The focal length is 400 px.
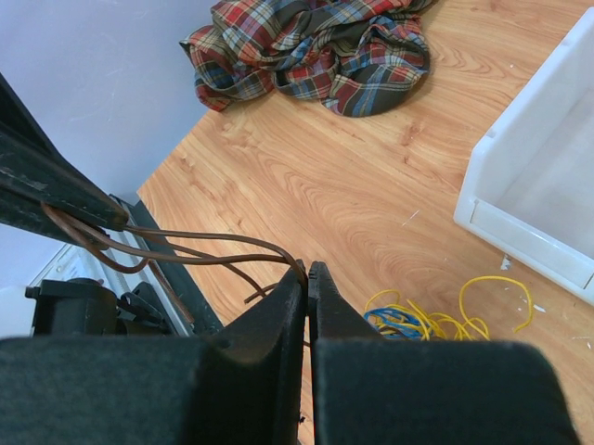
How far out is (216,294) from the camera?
0.458 m

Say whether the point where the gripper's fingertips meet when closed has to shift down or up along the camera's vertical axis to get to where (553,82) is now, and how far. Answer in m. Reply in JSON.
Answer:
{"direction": "up", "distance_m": 0.123}

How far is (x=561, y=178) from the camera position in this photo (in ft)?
1.019

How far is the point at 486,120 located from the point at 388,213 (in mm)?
130

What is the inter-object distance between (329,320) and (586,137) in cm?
33.7

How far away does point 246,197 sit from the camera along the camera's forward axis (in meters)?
0.498

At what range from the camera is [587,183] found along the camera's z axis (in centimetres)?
29.9

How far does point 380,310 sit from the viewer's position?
1.129ft

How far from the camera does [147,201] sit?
0.605m

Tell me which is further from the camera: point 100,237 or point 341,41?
point 341,41

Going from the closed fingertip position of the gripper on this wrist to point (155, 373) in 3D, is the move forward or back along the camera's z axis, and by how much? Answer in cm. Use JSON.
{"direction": "back", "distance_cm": 11.6}

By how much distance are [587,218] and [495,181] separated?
0.243 feet

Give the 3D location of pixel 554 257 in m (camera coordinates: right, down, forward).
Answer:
(0.175, 0.024, 0.257)

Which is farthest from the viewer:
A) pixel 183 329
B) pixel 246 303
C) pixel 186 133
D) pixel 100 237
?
pixel 186 133

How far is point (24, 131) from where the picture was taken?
126 millimetres

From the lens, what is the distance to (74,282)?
1.224 feet

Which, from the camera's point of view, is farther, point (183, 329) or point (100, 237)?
point (183, 329)

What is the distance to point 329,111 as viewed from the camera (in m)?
0.485

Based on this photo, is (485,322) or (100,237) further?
(485,322)

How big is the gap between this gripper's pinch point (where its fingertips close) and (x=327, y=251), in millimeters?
256

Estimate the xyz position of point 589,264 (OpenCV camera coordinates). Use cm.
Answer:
(18.8, 2.7, 24.0)

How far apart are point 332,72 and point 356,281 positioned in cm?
25.2

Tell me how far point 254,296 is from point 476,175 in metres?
0.249

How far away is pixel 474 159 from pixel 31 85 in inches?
21.30

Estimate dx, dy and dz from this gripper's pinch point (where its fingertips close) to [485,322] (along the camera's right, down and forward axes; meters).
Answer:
(0.142, 0.059, 0.151)

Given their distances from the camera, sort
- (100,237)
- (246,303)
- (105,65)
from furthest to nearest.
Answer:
(105,65) → (246,303) → (100,237)

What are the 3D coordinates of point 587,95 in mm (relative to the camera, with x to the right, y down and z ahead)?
(252, -110, 324)
